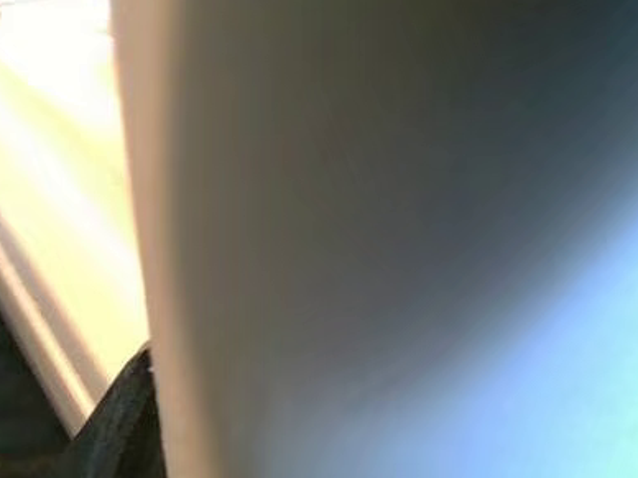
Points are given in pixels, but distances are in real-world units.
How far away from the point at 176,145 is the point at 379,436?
0.03m

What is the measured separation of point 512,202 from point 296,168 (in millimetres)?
16

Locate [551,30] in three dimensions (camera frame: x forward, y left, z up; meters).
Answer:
(0.044, -0.015, 0.014)

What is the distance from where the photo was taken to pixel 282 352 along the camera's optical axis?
2.15 inches

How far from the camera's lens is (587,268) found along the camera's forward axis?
0.167ft

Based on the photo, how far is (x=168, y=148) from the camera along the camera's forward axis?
0.05 meters

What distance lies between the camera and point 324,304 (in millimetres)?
52

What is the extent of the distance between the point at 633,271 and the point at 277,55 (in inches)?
1.24

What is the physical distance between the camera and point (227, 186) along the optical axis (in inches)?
1.99

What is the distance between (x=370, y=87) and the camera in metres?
0.05

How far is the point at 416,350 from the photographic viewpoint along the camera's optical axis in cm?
5.3

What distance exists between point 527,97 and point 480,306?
0.02 m

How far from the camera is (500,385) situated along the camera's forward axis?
54 mm

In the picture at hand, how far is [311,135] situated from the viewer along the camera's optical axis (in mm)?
48

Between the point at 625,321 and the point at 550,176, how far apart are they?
0.01 m

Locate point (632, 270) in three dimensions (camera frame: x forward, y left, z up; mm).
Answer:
(52, -24, -2)

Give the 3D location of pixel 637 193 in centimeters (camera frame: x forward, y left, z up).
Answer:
(4.9, -2.3, 0.3)
